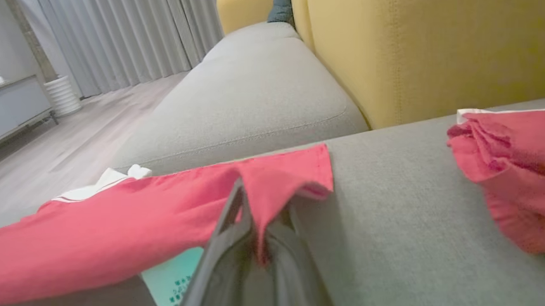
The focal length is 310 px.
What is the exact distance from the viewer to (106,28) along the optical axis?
11.726 feet

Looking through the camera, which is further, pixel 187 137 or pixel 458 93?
pixel 187 137

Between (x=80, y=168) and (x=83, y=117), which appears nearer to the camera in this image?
(x=80, y=168)

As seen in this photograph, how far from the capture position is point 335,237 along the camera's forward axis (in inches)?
9.72

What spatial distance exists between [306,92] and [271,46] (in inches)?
27.10

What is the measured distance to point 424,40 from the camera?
1.570 ft

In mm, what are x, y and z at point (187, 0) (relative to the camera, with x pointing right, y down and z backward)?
(-973, -1738, -3524)

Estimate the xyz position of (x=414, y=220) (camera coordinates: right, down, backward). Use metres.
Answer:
(0.110, 0.053, -0.246)

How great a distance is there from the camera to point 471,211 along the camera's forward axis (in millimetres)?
242

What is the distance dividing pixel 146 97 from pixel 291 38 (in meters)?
2.02

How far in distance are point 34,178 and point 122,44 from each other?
8.083 feet

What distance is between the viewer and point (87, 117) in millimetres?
2863

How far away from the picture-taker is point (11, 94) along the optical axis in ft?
8.01

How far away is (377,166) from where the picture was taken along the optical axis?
328 millimetres

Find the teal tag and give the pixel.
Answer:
(168, 287)

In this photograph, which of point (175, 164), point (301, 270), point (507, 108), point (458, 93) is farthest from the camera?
point (175, 164)

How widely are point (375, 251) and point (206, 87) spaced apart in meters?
0.75

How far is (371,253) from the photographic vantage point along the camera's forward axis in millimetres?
226
